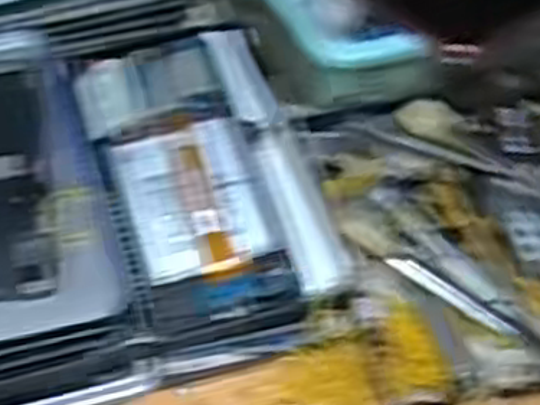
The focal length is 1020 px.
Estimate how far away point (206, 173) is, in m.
0.48
